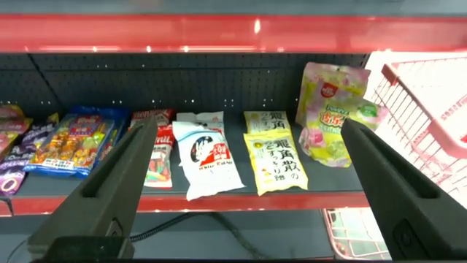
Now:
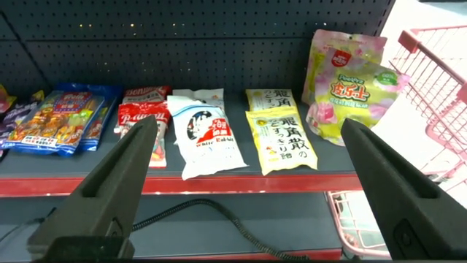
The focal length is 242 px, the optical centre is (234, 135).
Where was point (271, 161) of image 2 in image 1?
[266, 183]
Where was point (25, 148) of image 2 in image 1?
[46, 170]
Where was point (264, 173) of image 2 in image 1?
[260, 194]
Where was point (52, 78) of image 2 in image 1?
[65, 102]
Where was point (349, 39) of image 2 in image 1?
[337, 70]
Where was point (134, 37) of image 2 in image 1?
[142, 67]
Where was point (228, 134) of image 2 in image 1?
[228, 157]
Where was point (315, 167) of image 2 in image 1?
[306, 188]
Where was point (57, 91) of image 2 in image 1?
[71, 115]
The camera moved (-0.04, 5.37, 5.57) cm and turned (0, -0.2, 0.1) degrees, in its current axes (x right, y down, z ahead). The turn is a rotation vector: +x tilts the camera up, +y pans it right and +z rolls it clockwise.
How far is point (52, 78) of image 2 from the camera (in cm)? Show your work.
Same point in image 1: (65, 102)
Lens distortion: small
Corrected for the turn = (65, 102) rotated by (0, 0.2, -0.1) degrees = (66, 102)
Parallax in y = 102 - 78 = 24 px
Pixels from centre = 102 - 135 = -33 px
Depth = (focal length × move down - pixels from centre × move ahead) / parallax = (242 × 5.37 - (-33) × 5.57) / 24 = (1299.54 - (-183.81)) / 24 = 1483.35 / 24 = 61.8 cm
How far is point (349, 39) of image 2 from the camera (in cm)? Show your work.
Same point in image 1: (337, 70)
Lens distortion: small
Corrected for the turn = (337, 70) rotated by (0, 0.2, -0.1) degrees = (338, 70)
Parallax in y = 70 - 39 = 31 px
Pixels from centre = 70 - 135 = -65 px
Depth = (focal length × move down - pixels from centre × move ahead) / parallax = (242 × 5.37 - (-65) × 5.57) / 31 = (1299.54 - (-362.05)) / 31 = 1661.59 / 31 = 53.6 cm
